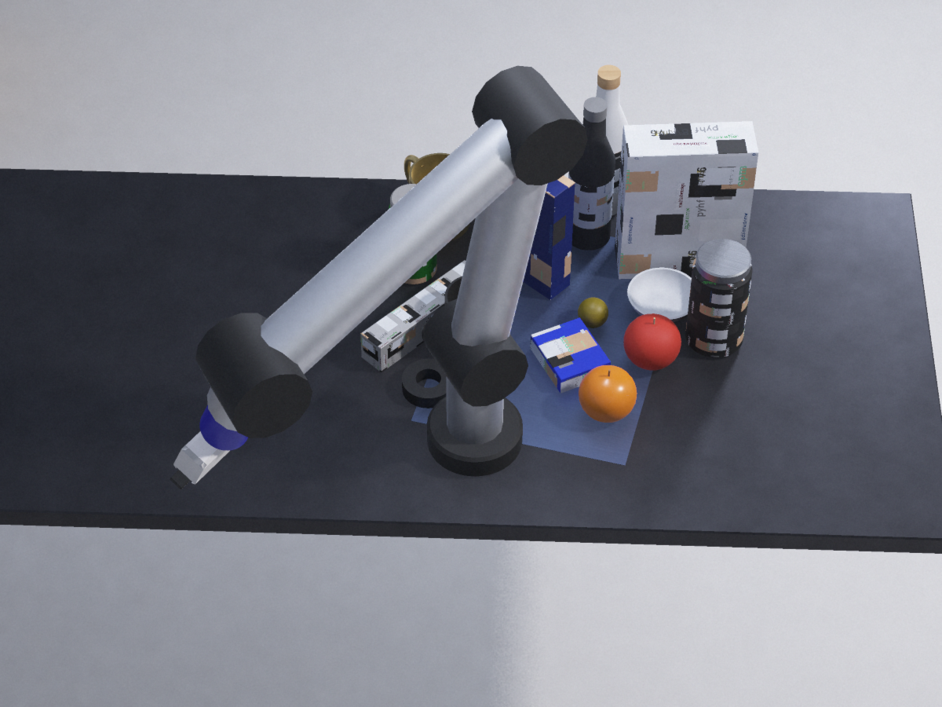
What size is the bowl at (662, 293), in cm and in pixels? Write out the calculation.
True size ≈ 8.0 cm
Opposite edges: (628, 289), (688, 297)
Apparent size = √((688 - 628)² + (297 - 289)²) = 61 px
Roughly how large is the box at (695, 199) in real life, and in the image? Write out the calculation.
True size ≈ 17.1 cm
Opposite edges: (618, 202), (752, 197)
Apparent size = √((752 - 618)² + (202 - 197)²) = 134 px
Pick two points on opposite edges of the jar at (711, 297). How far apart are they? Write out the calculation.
True size ≈ 7.1 cm
Opposite edges: (690, 295), (747, 301)
Apparent size = √((747 - 690)² + (301 - 295)²) = 57 px
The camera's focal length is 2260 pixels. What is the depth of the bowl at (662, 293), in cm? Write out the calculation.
Depth = focal length · true size / apparent size = 2260 · 8.0 / 61 = 296.4 cm
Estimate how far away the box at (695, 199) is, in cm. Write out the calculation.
Depth = focal length · true size / apparent size = 2260 · 17.1 / 134 = 288.4 cm
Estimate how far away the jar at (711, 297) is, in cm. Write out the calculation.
Depth = focal length · true size / apparent size = 2260 · 7.1 / 57 = 281.5 cm
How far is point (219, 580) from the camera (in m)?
3.66
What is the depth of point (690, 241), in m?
2.93
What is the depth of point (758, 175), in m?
4.32
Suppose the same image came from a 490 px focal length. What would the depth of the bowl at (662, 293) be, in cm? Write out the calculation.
Depth = focal length · true size / apparent size = 490 · 8.0 / 61 = 64.3 cm
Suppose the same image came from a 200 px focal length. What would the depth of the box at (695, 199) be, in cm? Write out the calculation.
Depth = focal length · true size / apparent size = 200 · 17.1 / 134 = 25.5 cm
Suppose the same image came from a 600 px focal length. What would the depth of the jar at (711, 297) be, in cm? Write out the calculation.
Depth = focal length · true size / apparent size = 600 · 7.1 / 57 = 74.7 cm
